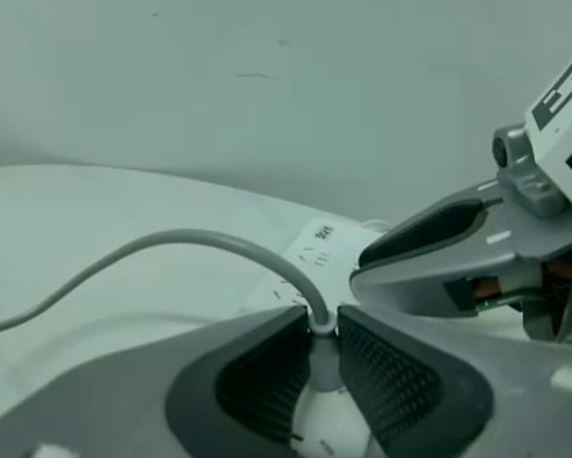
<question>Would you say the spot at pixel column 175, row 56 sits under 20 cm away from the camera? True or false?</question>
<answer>false</answer>
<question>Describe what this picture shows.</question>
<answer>A robot gripper with dark textured pads holds a plug on a grey cable near a white power strip on a pale table, with a second gripper reaching in from the right.</answer>
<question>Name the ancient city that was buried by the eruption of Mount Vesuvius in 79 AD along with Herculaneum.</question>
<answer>The city was Pompeii.</answer>
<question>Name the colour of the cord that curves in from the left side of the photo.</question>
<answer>The cord is grey.</answer>
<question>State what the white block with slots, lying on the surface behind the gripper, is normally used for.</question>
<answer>It looks like a power strip, which is used to supply electricity to several devices from one outlet.</answer>
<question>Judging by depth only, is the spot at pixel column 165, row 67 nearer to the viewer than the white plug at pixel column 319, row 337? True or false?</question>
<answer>false</answer>
